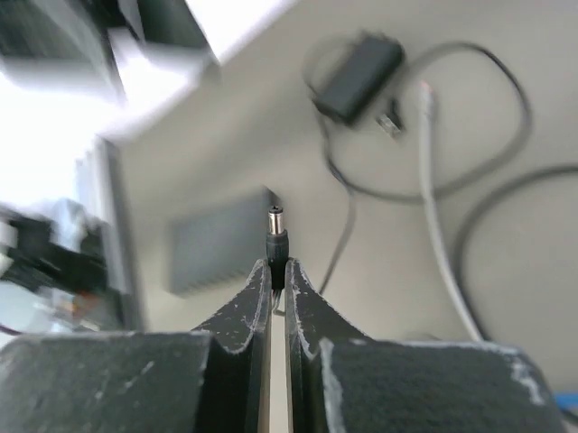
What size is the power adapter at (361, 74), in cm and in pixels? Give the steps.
Actual size: about 11.1 cm
Endpoints: (328, 116), (390, 39)
Size in the image = sqrt((390 - 328)^2 + (116 - 39)^2) = 99 px
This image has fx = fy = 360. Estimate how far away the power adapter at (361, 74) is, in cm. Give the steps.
Distance = focal length * actual size / size in the image = 360 * 11.1 / 99 = 40.4 cm
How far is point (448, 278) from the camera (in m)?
0.32
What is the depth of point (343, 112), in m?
0.40
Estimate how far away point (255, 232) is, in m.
0.41
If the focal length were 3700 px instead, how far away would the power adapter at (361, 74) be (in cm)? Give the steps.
Distance = focal length * actual size / size in the image = 3700 * 11.1 / 99 = 414.8 cm
